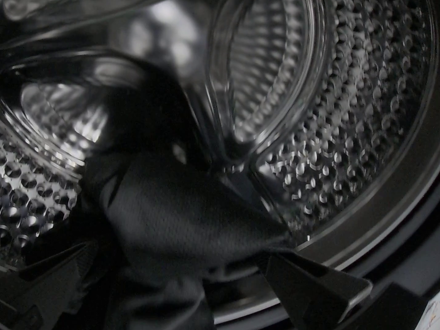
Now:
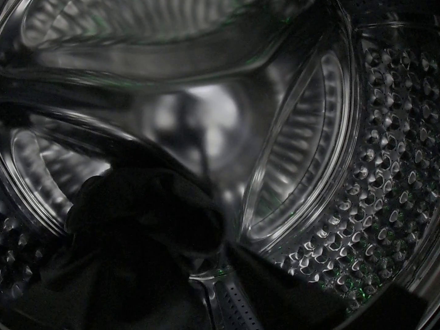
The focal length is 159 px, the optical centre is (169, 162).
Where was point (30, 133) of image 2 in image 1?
[34, 84]
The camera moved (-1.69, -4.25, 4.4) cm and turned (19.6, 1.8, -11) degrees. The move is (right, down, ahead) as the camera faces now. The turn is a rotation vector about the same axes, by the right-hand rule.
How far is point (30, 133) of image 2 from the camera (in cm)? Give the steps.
Same point in image 1: (34, 84)
Lens distortion: too large to triangulate
Depth by eye ≈ 13.1 cm
